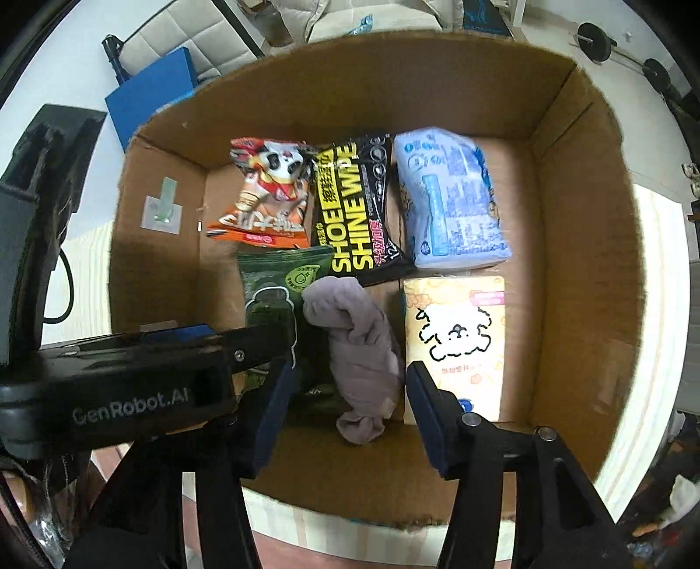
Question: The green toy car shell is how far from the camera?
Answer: I can't tell, because I don't see any green toy car shell.

Question: Point to the rolled mauve fleece sock, then give the depth in inches.
Answer: (358, 345), 6.9 inches

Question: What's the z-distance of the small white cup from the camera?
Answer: I don't see a small white cup.

